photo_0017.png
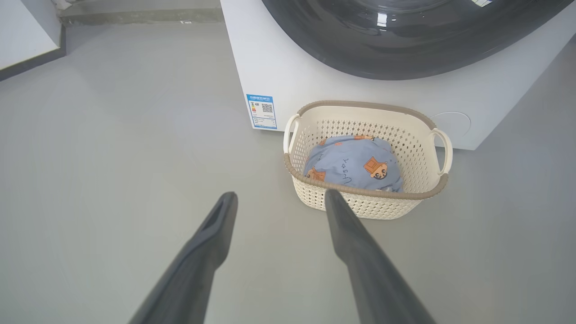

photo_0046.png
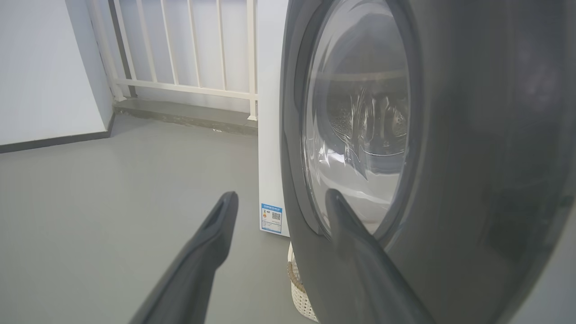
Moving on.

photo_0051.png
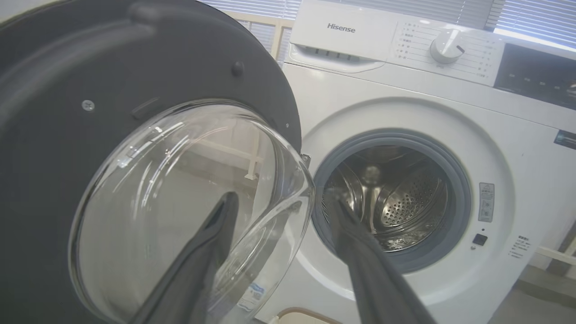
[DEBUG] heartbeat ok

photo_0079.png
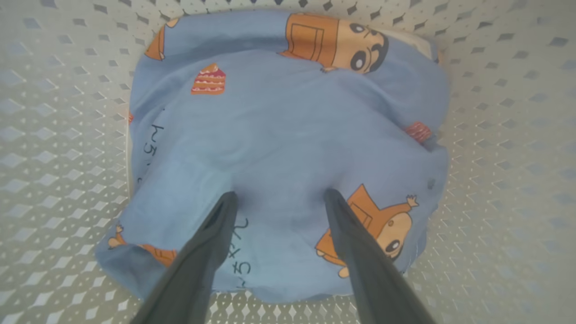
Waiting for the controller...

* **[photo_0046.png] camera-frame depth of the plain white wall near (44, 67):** 98 centimetres.
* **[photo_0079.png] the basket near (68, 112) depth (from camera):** 12 centimetres.
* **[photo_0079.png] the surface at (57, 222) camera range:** 12 centimetres.
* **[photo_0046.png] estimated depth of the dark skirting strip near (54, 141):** 110 centimetres.
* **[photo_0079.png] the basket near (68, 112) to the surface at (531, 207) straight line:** 24 centimetres.
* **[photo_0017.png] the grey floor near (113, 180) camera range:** 56 centimetres.
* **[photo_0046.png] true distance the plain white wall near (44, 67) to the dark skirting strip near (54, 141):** 37 centimetres.
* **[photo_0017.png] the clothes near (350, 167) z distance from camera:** 45 centimetres.
